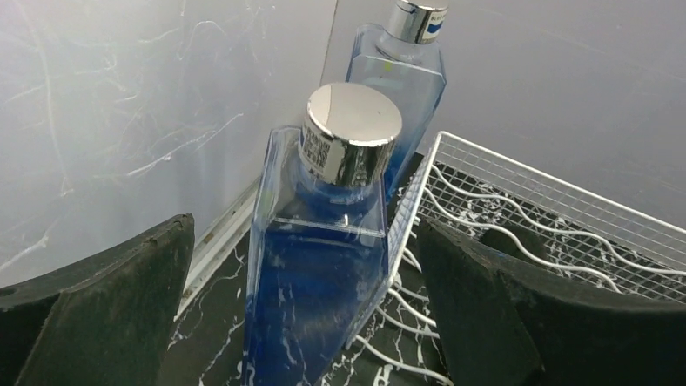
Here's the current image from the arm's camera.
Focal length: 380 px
How far in the gripper's pointing direction does the bottle @ (397,67) lie beyond the fingertips? It's 11.5 cm.
Compared with the jaws, is the bottle @ (397,67) on the left or the right? It's right for the bottle @ (397,67).
